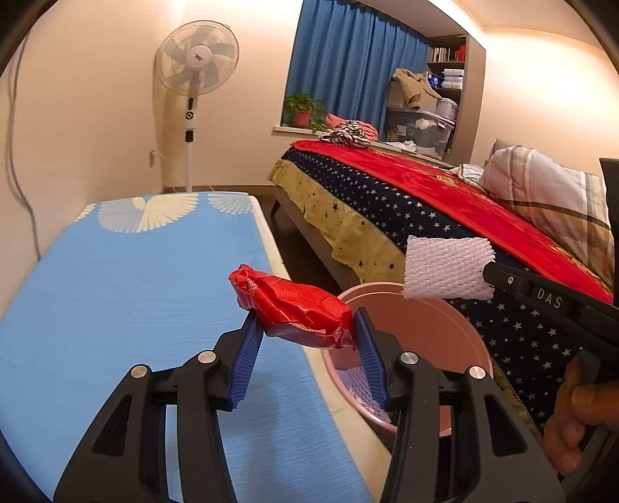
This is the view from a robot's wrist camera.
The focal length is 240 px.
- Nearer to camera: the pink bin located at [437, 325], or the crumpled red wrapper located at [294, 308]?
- the crumpled red wrapper
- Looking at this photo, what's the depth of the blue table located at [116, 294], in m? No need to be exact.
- 0.23m
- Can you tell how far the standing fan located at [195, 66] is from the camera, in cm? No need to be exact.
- 79cm
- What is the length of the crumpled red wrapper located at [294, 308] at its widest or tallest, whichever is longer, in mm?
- 58mm
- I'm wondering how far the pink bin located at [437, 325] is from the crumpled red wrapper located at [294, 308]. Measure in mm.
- 334mm
